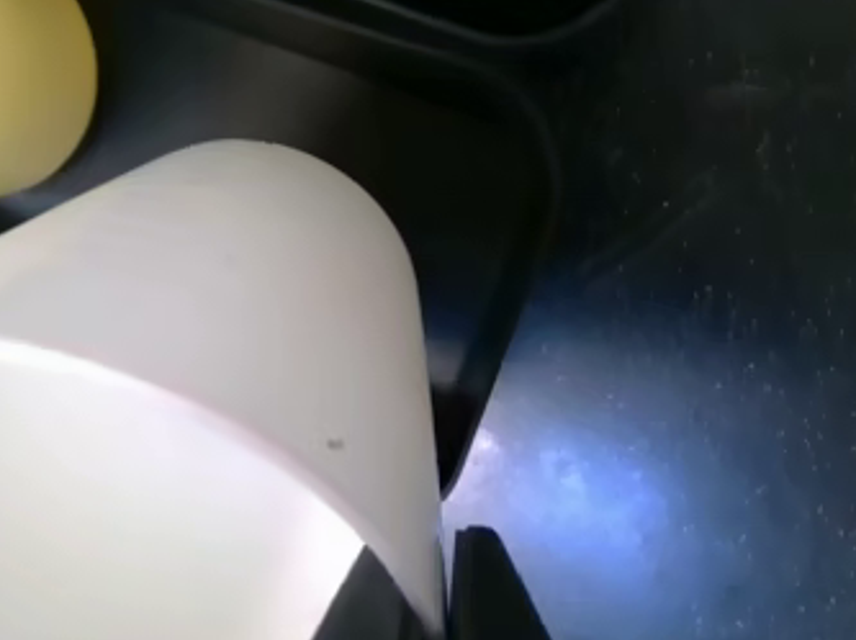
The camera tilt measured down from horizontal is 73°.
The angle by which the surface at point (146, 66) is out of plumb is 87°.
